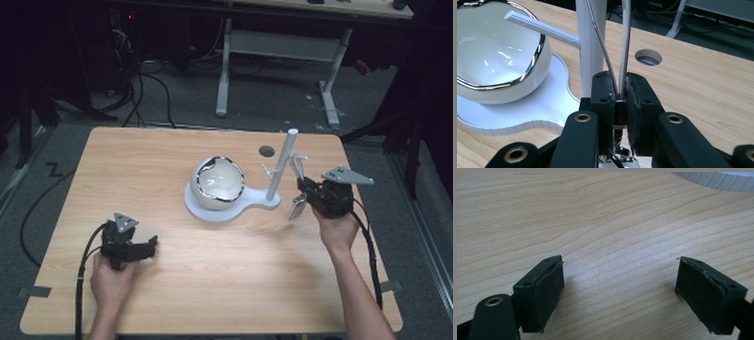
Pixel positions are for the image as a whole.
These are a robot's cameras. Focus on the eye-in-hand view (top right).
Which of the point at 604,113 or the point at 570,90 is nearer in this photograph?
the point at 604,113

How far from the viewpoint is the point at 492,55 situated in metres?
0.27

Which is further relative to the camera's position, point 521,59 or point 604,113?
point 521,59

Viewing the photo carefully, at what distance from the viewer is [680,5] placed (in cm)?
148.0

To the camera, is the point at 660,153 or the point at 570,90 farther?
the point at 570,90

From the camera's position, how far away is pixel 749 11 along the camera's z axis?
1.29m

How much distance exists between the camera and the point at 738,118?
0.27 m

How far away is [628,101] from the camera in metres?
0.09

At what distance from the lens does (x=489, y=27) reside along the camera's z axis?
0.25 meters

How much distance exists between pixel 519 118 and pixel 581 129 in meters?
0.20

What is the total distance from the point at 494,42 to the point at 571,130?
0.26 metres

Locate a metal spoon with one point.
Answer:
(625, 42)

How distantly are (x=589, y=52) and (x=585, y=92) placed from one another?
1.72 inches

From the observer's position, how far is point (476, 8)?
0.22m

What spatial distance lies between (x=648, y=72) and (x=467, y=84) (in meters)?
0.26

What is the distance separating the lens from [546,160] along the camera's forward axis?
66mm

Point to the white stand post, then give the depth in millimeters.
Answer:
(590, 34), 132 millimeters

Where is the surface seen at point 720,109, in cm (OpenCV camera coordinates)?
(16.6, 3.7, 27.8)

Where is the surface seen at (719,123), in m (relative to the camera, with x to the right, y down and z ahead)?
(0.154, 0.053, 0.262)
